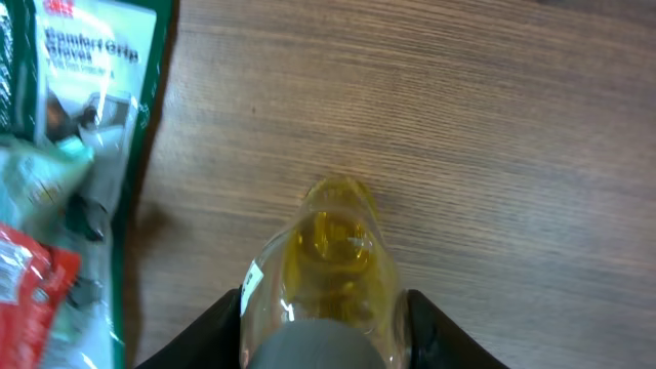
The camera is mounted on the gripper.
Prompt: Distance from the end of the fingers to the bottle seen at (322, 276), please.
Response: That's about 2.1 cm.

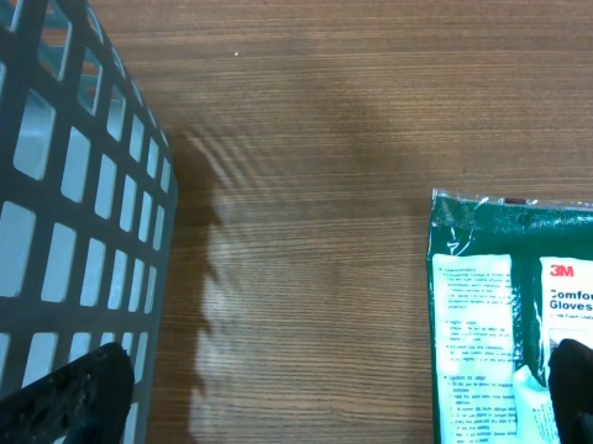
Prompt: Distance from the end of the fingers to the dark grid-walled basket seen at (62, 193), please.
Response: That's about 12.0 cm.

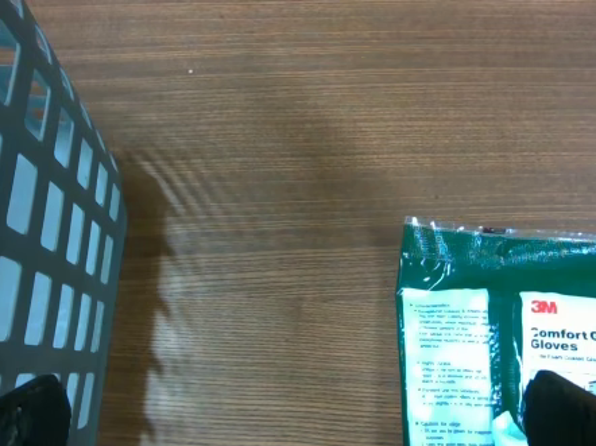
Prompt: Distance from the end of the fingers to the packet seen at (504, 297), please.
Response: That's about 21.7 cm.

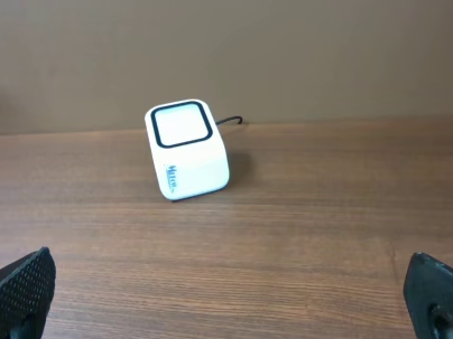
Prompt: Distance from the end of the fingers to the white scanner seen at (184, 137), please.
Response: That's about 37.2 cm.

